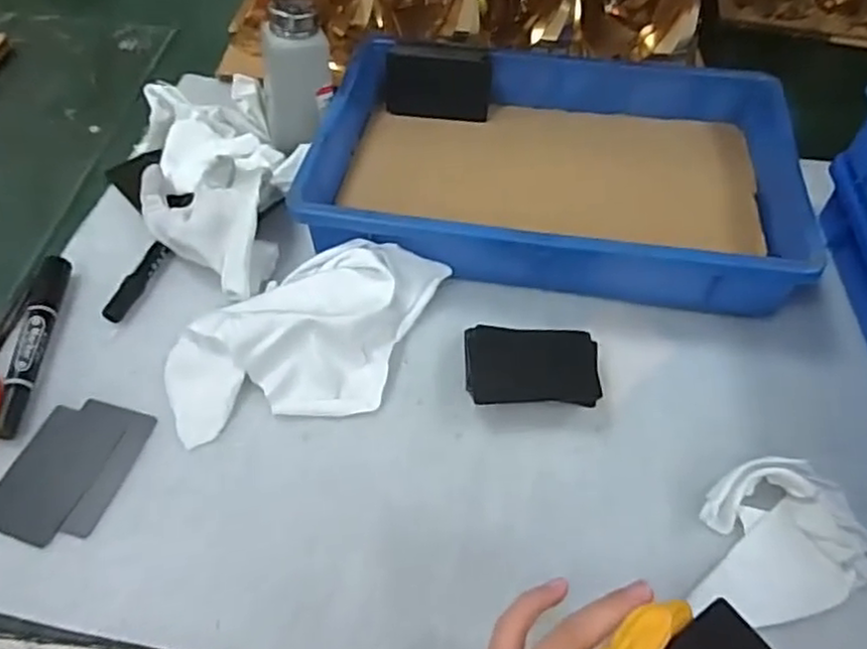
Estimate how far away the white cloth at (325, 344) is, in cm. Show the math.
Endpoints: (167, 356), (428, 302)
Actual size ≈ 18.8 cm
Apparent size = √((428 − 167)² + (356 − 302)²) = 267 px
Focal length ≈ 690 px
Distance = focal length × actual size / apparent size = 690 × 18.8 / 267 = 48.6 cm
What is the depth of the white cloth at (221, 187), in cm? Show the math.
Endpoints: (238, 76), (238, 299)
Actual size ≈ 18.2 cm
Apparent size = 299 − 76 = 223 px
Distance = focal length × actual size / apparent size = 690 × 18.2 / 223 = 56.3 cm
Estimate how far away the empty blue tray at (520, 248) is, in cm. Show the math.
Endpoints: (289, 190), (823, 238)
Actual size ≈ 44.8 cm
Apparent size = √((823 − 289)² + (238 − 190)²) = 536 px
Distance = focal length × actual size / apparent size = 690 × 44.8 / 536 = 57.7 cm
